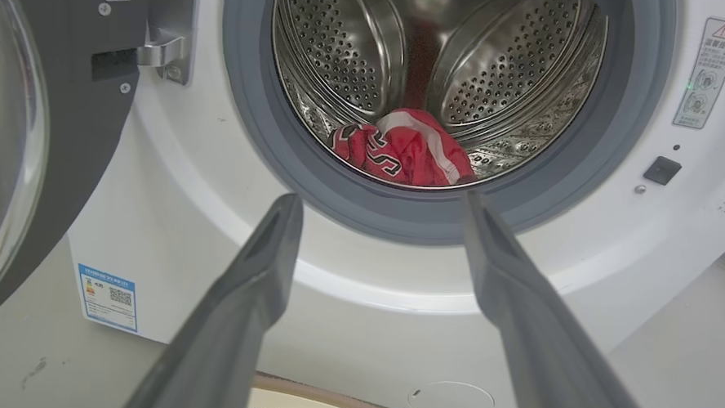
Now determine: pixel (581, 74) or pixel (230, 127), which is farther from the camera?

Pixel (581, 74).

Any idea how far pixel (423, 217) is from pixel (351, 308)?

13.2 cm.

Seen from the camera, which is farther off, pixel (423, 217) or pixel (666, 21)?

Pixel (423, 217).

Which object has the greater depth, pixel (693, 245) or pixel (334, 352)?

Pixel (334, 352).

Pixel (351, 308) is how far from the camera?

44.5 cm.

